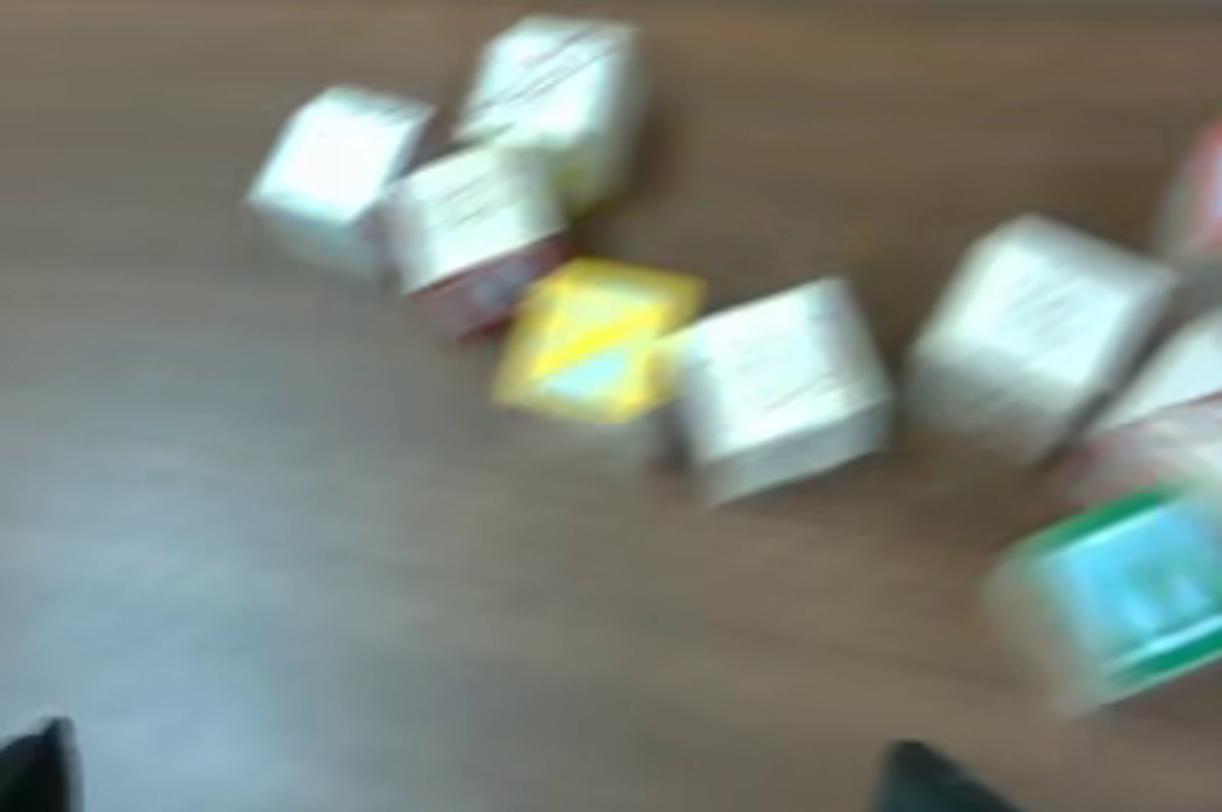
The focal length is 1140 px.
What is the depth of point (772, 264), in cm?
26.9
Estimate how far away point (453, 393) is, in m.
0.275
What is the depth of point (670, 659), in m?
0.238
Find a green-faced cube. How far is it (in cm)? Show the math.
Location: (1132, 593)
Edges: (1105, 504), (1173, 677)
Apparent size = sqrt((1173 - 1105)**2 + (677 - 504)**2) = 186 px
True size ~ 3.1 cm
Depth = focal length * true size / apparent size = 1140 * 3.1 / 186 = 19.0 cm
